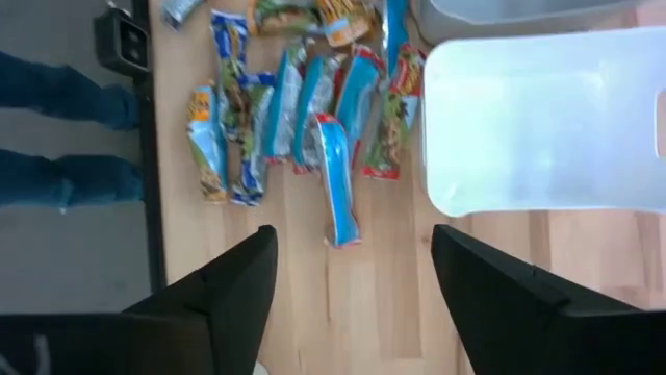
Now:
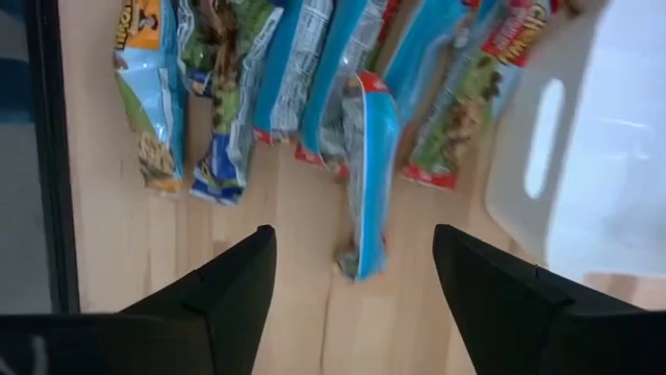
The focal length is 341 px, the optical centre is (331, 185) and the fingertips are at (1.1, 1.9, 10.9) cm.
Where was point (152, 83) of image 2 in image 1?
[206, 139]
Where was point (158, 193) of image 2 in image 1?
[213, 203]
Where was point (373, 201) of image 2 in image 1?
[337, 188]
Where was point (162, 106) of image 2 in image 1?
[213, 151]
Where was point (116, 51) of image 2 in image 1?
[187, 123]
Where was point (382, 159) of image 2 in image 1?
[338, 161]
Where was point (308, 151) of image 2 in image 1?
[299, 166]
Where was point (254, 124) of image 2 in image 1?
[264, 153]
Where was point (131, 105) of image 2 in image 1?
[195, 152]
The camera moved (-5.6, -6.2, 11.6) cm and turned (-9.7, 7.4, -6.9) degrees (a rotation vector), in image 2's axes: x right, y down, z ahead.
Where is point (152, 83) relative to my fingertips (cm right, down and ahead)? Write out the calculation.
Same point in image 1: (206, 139)
Lens distortion: small
With the camera's turn undone = (206, 139) rotated by (9.7, -7.4, 6.9) degrees = (157, 54)
Shift in y = 54 - 83 = -29 px
Pixels from centre = 54 - 185 = -131 px
Depth = (focal length * move down - pixels from centre * move ahead) / shift = (341 * (-6.2) - (-131) * 11.6) / (-29) = (-2114.2 - (-1519.6)) / (-29) = -594.6 / (-29) = 20.5 cm
Right of the camera = (x - centre x) * depth / focal length = (152 - 331) * 20.5 / 341 = -10.8 cm
Down from the camera = (y - centre y) * depth / focal length = (83 - 185) * 20.5 / 341 = -6.1 cm
Offset = (right, down, depth) - fingertips = (-10.8, -6.1, 20.5) - (1.1, 1.9, 10.9) = (-11.9, -8.0, 9.6) cm
Between the fingers? no
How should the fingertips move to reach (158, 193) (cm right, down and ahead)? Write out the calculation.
Same point in image 1: (213, 203)
Lens distortion: small
With the camera's turn undone = (213, 203) rotated by (9.7, -7.4, 6.9) degrees = (162, 126)
Shift in y = 126 - 193 = -67 px
Pixels from centre = 126 - 185 = -59 px
Depth = (focal length * move down - pixels from centre * move ahead) / shift = (341 * (-6.2) - (-59) * 11.6) / (-67) = (-2114.2 - (-684.4)) / (-67) = -1429.8 / (-67) = 21.3 cm
Right of the camera = (x - centre x) * depth / focal length = (158 - 331) * 21.3 / 341 = -10.8 cm
Down from the camera = (y - centre y) * depth / focal length = (193 - 185) * 21.3 / 341 = 0.5 cm
Offset = (right, down, depth) - fingertips = (-10.8, 0.5, 21.3) - (1.1, 1.9, 10.9) = (-11.9, -1.4, 10.4) cm
Between the fingers? no
